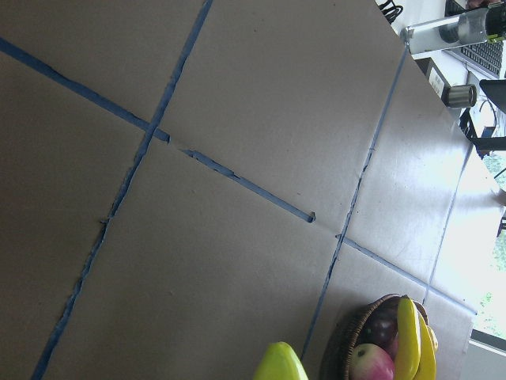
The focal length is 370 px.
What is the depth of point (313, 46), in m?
0.554
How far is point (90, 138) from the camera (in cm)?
36.3
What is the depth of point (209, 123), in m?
0.450
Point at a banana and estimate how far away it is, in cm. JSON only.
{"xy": [406, 362], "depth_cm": 65.0}
